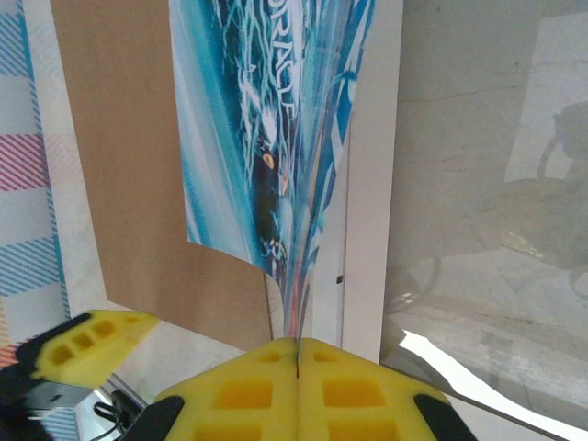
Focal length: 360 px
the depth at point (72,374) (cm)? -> 19.4 cm
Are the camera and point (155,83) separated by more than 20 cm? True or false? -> True
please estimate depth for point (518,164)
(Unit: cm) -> 16.5 cm
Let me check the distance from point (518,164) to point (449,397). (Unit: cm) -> 13.5 cm
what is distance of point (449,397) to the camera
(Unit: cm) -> 20.6 cm
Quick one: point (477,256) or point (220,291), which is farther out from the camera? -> Point (220,291)
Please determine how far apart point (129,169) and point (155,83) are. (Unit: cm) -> 10.6 cm
